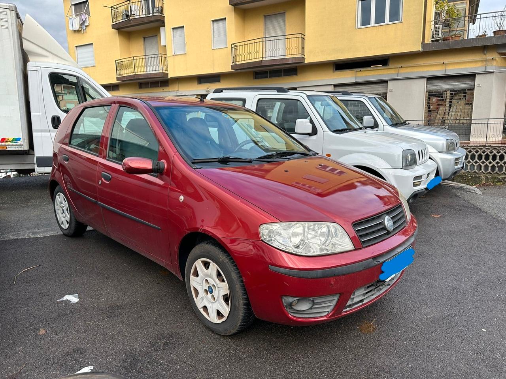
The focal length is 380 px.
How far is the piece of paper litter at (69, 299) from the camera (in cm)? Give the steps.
Opposite edges: (57, 301), (79, 298)
Physical size ≈ 19.5 cm
Size in the image = √((79 − 57)² + (301 − 298)²) = 22 px
Depth = focal length × physical size ÷ size in the image = 380 × 19.5 ÷ 22 = 336.8 cm
